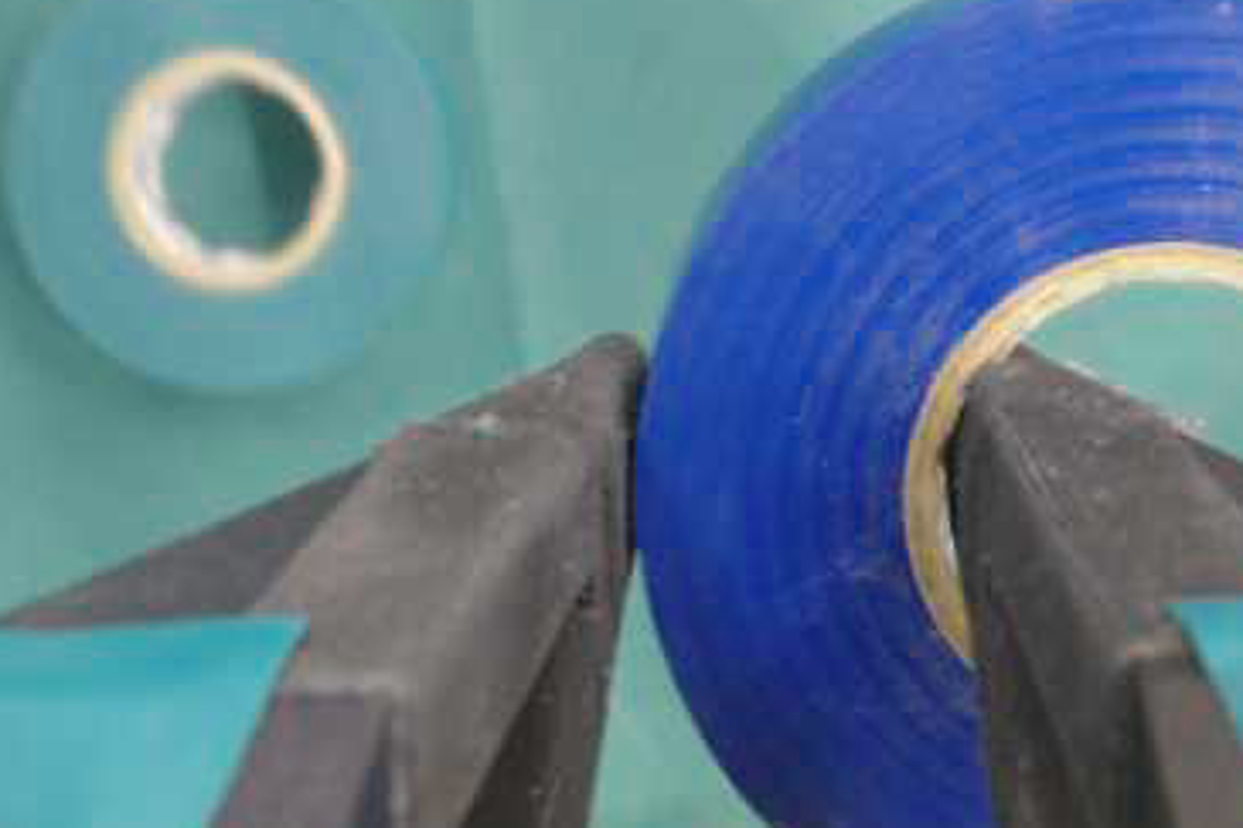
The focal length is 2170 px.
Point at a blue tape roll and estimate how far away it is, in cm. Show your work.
Pixel: (192, 315)
Opposite edges: (52, 32), (389, 308)
Size in the image = √((389 − 52)² + (308 − 32)²) = 436 px
True size ≈ 7.2 cm
Distance from the camera = focal length × true size ÷ size in the image = 2170 × 7.2 ÷ 436 = 35.8 cm
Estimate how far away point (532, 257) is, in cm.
37.9
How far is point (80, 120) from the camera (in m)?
0.359
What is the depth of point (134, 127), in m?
0.359
